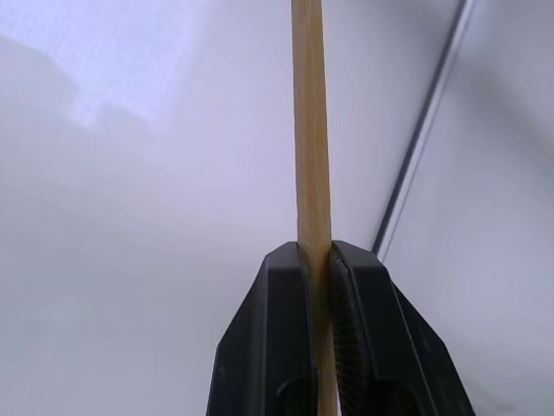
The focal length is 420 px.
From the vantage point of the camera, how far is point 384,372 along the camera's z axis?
61 millimetres

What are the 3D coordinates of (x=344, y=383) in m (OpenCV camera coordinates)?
(0.011, 0.030, 0.070)

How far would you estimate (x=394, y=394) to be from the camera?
0.196ft

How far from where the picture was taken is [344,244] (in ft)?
0.305

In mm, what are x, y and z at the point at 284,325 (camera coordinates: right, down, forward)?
(1, 19, 65)

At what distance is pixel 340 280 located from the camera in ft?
0.266

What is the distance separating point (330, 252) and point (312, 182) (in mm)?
18

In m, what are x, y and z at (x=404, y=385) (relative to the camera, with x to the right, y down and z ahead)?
(0.018, 0.026, 0.059)

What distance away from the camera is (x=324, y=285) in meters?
0.089

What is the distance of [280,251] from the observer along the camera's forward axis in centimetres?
9.2

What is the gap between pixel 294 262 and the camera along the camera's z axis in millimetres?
83

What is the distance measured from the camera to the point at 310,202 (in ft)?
0.323

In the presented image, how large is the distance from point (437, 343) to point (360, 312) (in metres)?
0.013

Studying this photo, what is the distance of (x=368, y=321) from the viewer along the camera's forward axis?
6.7 cm
